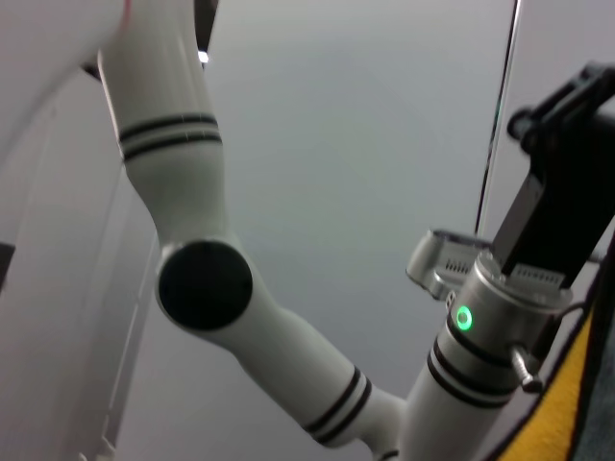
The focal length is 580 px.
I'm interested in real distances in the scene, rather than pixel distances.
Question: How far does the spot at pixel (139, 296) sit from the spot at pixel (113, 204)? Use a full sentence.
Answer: A straight line from the spot at pixel (113, 204) to the spot at pixel (139, 296) would be 46.9 cm long.

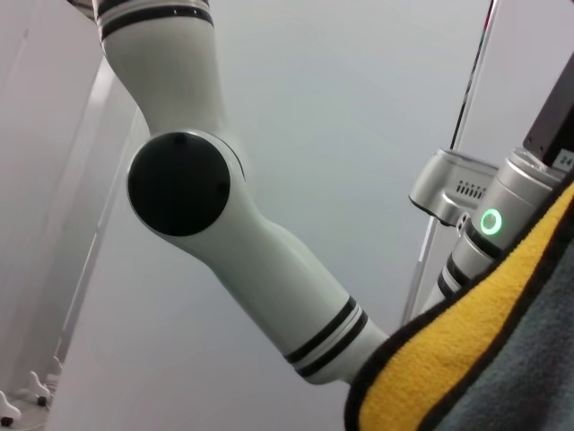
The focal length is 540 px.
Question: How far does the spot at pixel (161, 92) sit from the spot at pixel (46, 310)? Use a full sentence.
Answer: A straight line from the spot at pixel (46, 310) to the spot at pixel (161, 92) would be 216.1 cm long.

